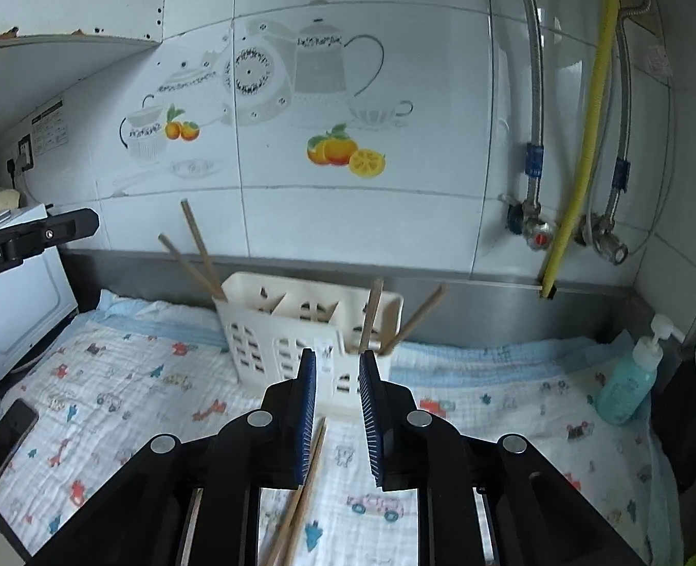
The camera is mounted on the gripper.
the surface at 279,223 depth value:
43.6 cm
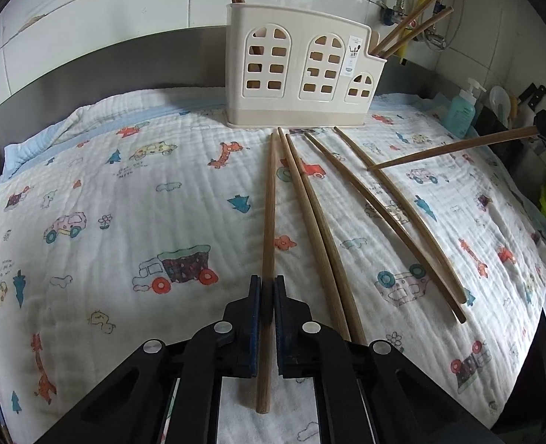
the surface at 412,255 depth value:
15.4 cm
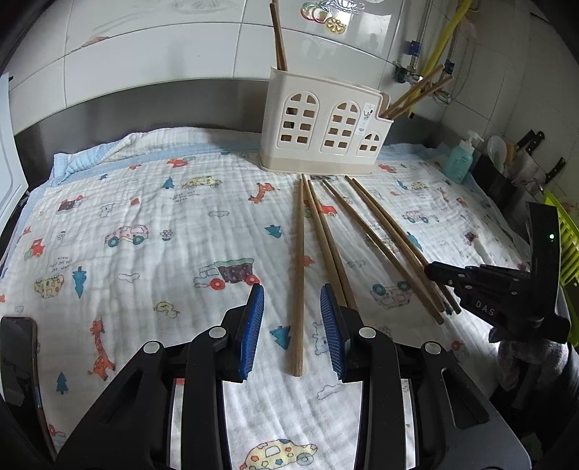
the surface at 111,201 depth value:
20.5 cm
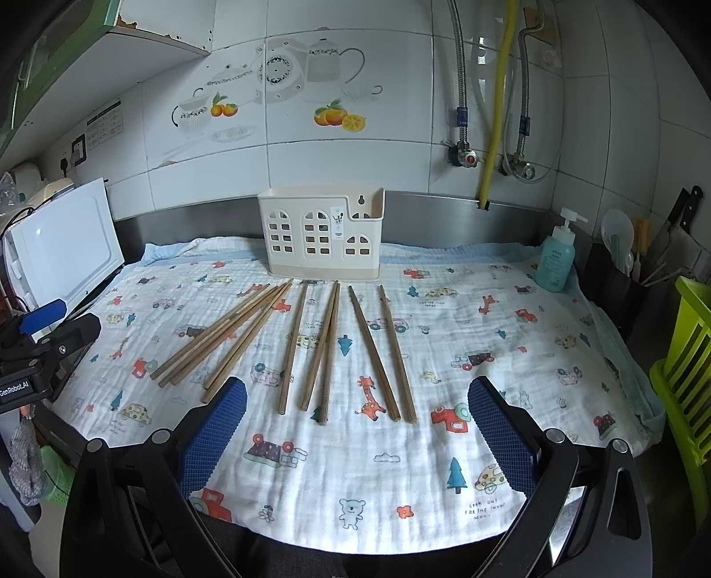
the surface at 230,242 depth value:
53.5 cm
